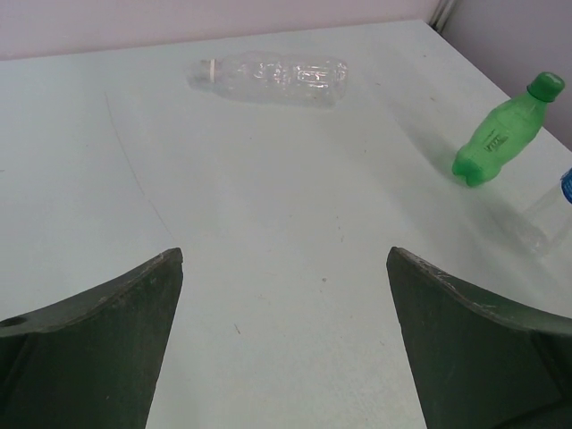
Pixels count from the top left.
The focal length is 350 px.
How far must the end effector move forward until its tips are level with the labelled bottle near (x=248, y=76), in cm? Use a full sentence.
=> The approach-axis offset between the TCP and the labelled bottle near (x=248, y=76) is 39.4 cm.
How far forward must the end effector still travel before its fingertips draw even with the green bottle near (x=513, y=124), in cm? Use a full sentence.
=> Along the tool axis, the green bottle near (x=513, y=124) sits beyond the tool tip by 26.6 cm.
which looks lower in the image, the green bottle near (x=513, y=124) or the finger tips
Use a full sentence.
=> The finger tips are lower in the image.
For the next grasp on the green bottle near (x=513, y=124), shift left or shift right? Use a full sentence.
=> In the photo, the green bottle near (x=513, y=124) is found to the right of the gripper.
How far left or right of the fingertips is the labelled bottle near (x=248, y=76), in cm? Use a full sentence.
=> With respect to the gripper tips, the lateral displacement of the labelled bottle near (x=248, y=76) is 5.4 cm to the left.
